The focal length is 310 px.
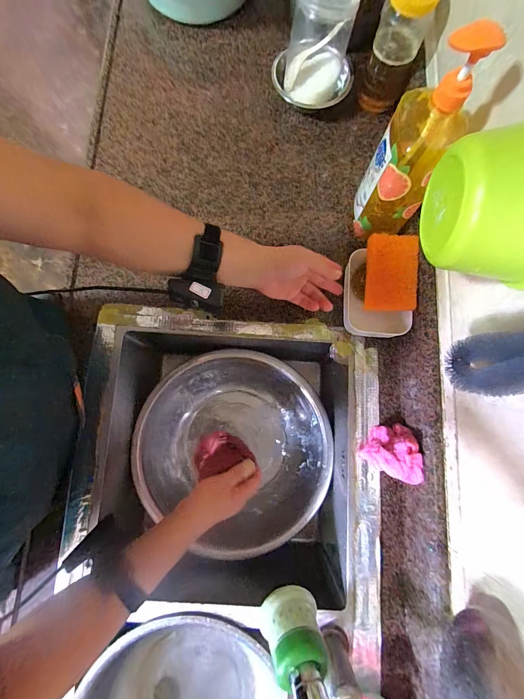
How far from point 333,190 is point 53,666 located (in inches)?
29.84

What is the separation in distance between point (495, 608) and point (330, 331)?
399 millimetres

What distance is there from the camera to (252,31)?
679 millimetres

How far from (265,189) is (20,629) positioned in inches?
27.67

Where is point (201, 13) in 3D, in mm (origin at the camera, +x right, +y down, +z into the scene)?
(-122, -675, 621)

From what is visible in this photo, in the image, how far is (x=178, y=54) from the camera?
64.7 centimetres

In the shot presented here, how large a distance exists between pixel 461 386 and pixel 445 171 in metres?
0.23

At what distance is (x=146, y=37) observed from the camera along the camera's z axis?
65.5 cm

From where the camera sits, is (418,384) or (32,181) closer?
(32,181)

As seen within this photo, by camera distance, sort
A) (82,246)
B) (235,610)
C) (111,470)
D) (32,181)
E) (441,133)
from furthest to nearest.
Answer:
(111,470) → (235,610) → (441,133) → (82,246) → (32,181)

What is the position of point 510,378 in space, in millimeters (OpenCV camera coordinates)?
(232, 27, 288)

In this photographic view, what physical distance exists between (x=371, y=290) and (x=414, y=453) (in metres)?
0.26

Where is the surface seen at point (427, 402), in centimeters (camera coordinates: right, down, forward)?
(24.6, 7.9, 45.7)

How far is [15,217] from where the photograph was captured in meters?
0.30

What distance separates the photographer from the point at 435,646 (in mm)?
409

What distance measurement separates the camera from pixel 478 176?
0.27 metres

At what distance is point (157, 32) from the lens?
0.67 m

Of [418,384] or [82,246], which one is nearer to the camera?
[82,246]

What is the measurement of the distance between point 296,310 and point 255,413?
28.0 cm

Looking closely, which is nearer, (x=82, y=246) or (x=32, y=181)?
(x=32, y=181)

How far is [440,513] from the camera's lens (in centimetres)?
42.5

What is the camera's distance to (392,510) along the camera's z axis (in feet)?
1.64

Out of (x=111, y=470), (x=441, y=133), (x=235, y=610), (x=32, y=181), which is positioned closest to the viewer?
(x=32, y=181)
